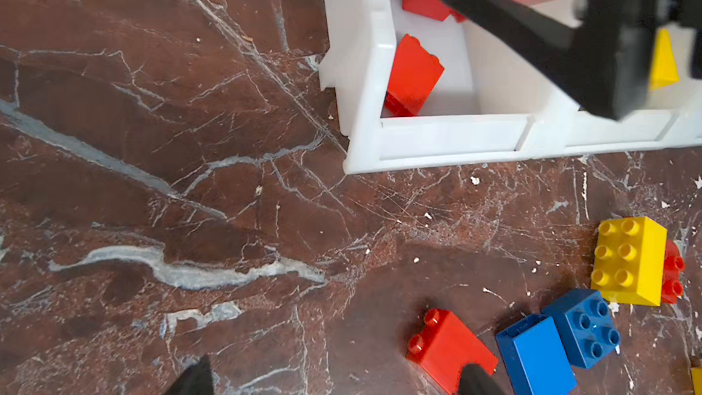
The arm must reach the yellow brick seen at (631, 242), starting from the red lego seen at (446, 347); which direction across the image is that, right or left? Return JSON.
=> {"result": "right"}
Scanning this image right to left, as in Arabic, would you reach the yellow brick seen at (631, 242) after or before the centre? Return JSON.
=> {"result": "before"}
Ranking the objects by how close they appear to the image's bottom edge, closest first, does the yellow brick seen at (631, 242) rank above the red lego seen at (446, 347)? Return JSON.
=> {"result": "no"}
